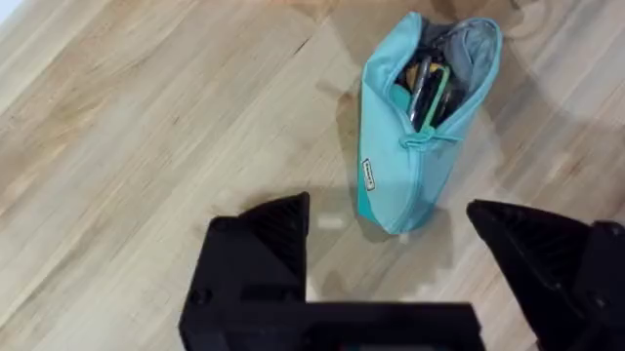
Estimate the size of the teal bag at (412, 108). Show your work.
True span ≈ 23.4 cm
Opposite edges: (362, 215), (452, 25)
Span in pixels = sqrt((452 - 362)^2 + (215 - 25)^2) = 210 px
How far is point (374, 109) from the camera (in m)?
0.355
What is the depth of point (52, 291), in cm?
40.9
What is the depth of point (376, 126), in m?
0.354
